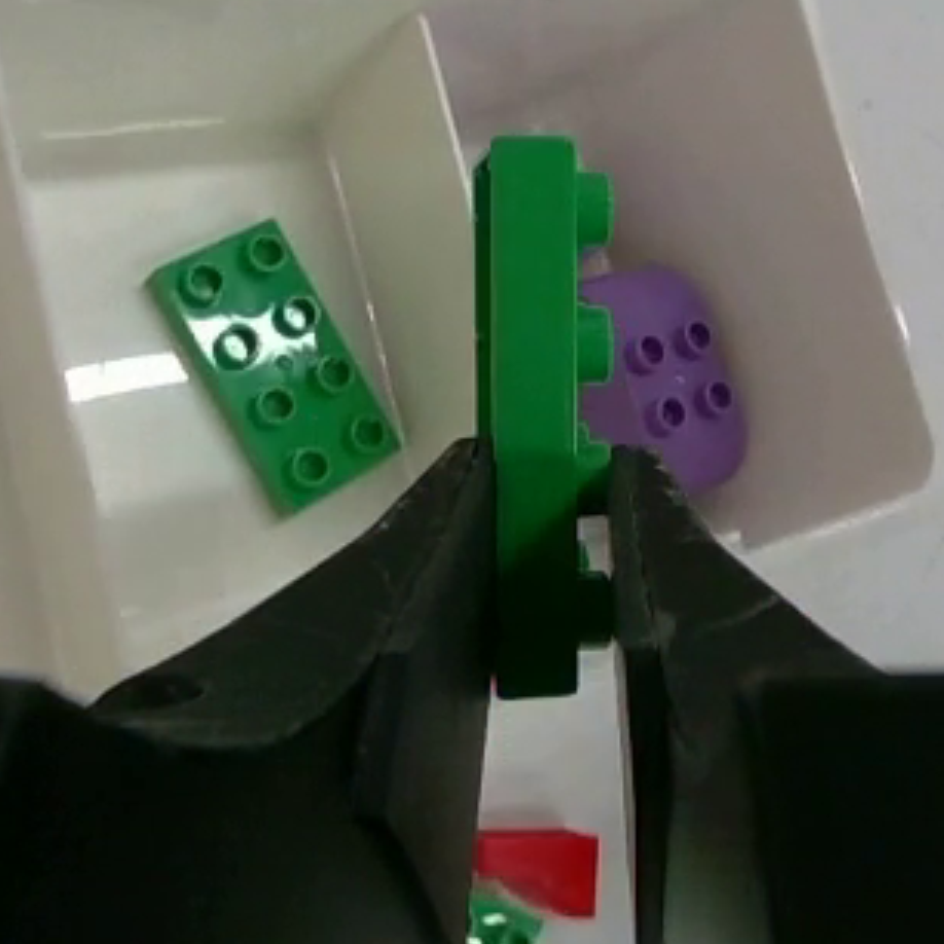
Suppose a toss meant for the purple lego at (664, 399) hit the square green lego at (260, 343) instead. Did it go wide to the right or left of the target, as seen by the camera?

left

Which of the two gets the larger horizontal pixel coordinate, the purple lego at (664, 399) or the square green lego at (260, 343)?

the purple lego

